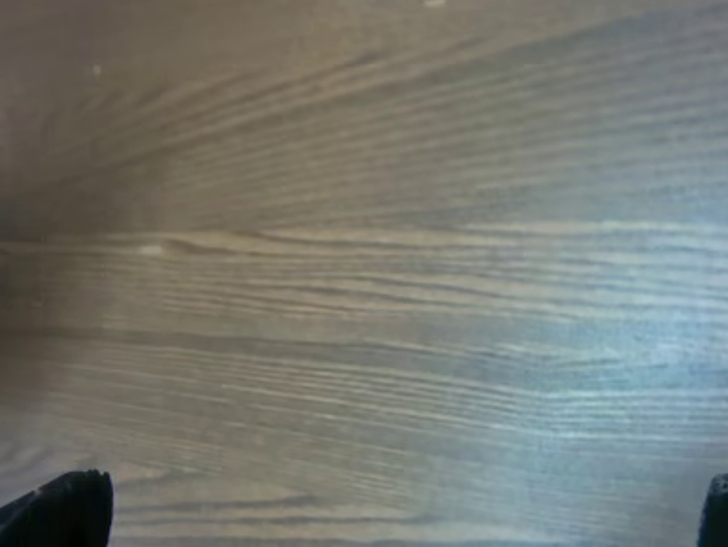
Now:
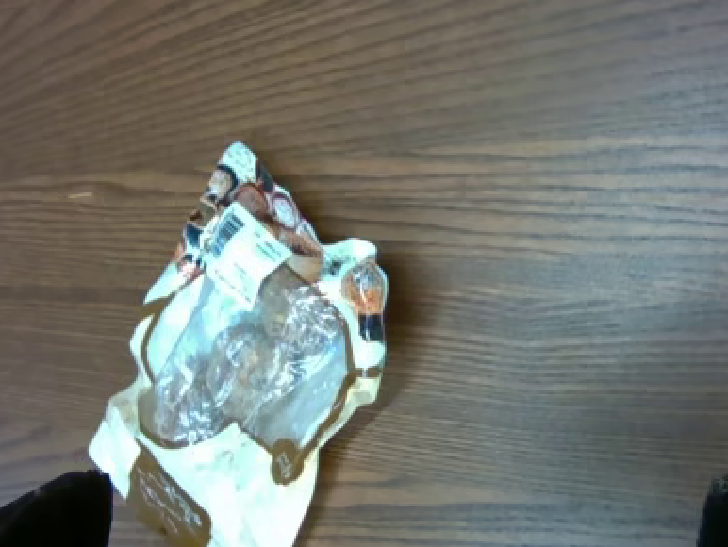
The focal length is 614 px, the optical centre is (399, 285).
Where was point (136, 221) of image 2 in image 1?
[199, 275]
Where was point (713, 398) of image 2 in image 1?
[709, 449]
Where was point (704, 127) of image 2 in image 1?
[699, 217]
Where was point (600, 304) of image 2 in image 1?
[610, 362]
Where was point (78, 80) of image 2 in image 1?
[160, 153]
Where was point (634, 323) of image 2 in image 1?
[640, 380]
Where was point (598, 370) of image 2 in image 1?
[608, 421]
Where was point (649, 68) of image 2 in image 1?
[653, 168]
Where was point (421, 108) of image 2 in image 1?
[460, 191]
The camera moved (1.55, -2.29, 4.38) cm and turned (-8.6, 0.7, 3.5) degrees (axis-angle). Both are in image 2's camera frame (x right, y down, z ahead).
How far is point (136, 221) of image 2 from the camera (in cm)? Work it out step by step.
Same point in image 1: (199, 275)
Lens distortion: small
Corrected for the turn = (199, 275) rotated by (8.6, -0.7, -3.5) degrees = (185, 194)
Parallax in x = 185 - 136 = 49 px
Pixels from centre = 185 - 399 = -214 px
Depth = (focal length * move right - pixels from centre * move ahead) / parallax = (614 * 1.55 - (-214) * 4.38) / 49 = (951.7 - (-937.32)) / 49 = 1889.02 / 49 = 38.6 cm
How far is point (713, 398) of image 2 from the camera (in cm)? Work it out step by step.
Same point in image 1: (709, 449)
Lens distortion: small
Corrected for the turn = (709, 449) rotated by (8.6, -0.7, -3.5) degrees = (698, 335)
Parallax in y = 335 - 398 = -63 px
Pixels from centre = 335 - 285 = 50 px
Depth = (focal length * move down - pixels from centre * move ahead) / parallax = (614 * (-2.29) - 50 * 4.38) / (-63) = (-1406.06 - 219) / (-63) = -1625.06 / (-63) = 25.8 cm
